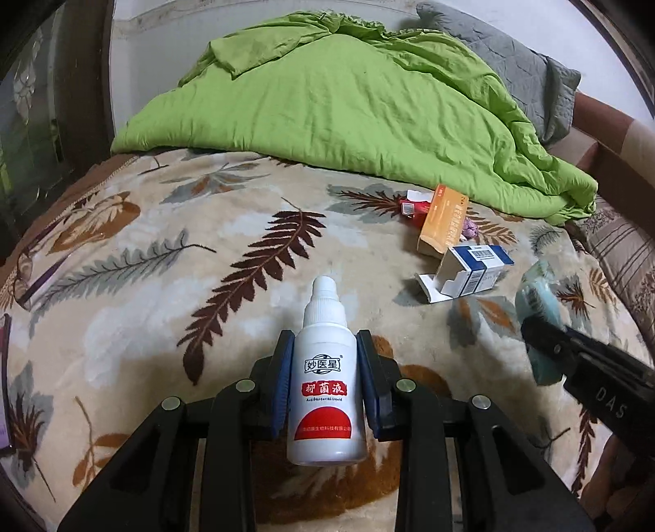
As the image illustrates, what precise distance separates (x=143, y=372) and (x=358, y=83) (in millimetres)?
586

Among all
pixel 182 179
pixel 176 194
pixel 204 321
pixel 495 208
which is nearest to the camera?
pixel 204 321

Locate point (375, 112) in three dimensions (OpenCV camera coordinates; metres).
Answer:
(0.102, -0.332, 0.439)

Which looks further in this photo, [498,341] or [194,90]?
[194,90]

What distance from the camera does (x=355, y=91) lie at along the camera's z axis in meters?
0.422

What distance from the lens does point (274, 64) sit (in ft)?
1.276

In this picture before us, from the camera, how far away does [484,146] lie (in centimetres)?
47.1

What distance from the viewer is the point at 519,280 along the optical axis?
0.253 m

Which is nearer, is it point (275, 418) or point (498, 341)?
point (275, 418)

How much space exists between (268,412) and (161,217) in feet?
0.943

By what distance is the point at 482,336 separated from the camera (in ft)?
0.642

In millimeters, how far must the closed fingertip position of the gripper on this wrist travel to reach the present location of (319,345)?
32

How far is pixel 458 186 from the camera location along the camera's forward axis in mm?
412

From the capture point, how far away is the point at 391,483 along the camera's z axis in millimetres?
102

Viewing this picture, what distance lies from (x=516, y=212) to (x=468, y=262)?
37.4 cm

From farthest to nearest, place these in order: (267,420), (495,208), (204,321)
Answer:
(495,208) > (204,321) > (267,420)

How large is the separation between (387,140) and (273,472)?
1.667 feet

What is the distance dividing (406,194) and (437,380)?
0.914 feet

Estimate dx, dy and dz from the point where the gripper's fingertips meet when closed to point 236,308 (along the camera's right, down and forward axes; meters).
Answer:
(-0.069, -0.007, 0.054)

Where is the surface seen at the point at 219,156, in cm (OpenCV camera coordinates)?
(-19.0, -20.7, 38.7)

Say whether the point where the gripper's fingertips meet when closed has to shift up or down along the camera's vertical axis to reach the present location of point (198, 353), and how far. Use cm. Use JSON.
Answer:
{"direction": "down", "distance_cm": 2.0}

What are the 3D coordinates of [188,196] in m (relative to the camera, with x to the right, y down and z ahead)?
(-0.188, -0.104, 0.297)

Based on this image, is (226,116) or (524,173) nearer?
(226,116)

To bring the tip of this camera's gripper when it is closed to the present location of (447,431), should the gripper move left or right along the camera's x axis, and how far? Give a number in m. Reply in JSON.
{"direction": "right", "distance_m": 0.039}

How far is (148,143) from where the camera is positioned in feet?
1.266

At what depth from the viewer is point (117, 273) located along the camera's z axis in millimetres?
190

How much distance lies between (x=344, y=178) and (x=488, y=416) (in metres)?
0.407
